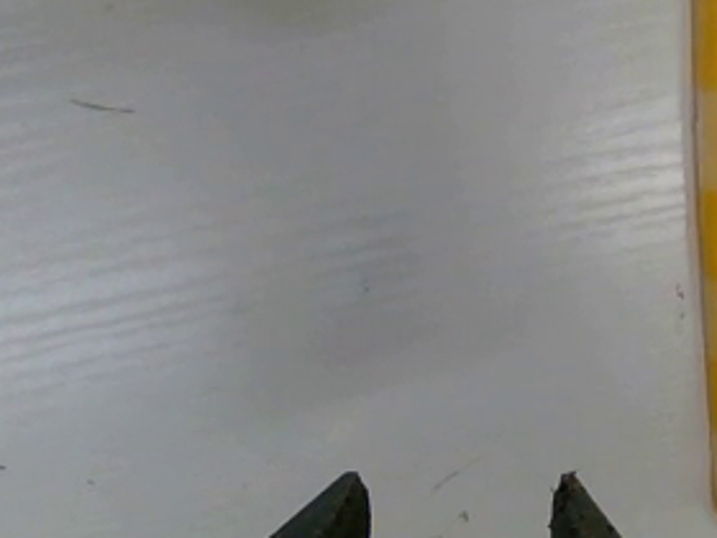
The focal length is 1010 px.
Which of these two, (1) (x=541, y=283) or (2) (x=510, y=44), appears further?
(1) (x=541, y=283)

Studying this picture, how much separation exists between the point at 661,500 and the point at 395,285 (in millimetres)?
116

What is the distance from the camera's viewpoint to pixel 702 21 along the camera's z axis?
8.93 inches

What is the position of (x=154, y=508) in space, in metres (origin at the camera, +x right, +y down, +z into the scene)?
(-0.051, 0.061, 0.257)

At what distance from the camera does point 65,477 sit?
0.813ft

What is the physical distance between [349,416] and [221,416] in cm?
3.2

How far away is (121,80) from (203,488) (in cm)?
10.3

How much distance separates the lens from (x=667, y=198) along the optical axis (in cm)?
24.8

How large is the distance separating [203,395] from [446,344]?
61mm

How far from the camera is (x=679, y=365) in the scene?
271mm

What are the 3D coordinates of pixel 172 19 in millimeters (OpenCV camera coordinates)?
(-35, -48, 209)

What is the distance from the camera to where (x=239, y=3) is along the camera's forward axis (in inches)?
8.27

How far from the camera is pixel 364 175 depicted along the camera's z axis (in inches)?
9.07

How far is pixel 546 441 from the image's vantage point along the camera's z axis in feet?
0.896

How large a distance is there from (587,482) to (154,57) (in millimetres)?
164

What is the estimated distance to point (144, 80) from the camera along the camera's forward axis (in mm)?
213

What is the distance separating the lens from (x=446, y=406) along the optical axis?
10.28 inches

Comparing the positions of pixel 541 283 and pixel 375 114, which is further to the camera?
pixel 541 283

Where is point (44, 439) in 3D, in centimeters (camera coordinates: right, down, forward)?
(-7.2, 4.0, 24.3)

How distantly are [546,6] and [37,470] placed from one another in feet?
0.520
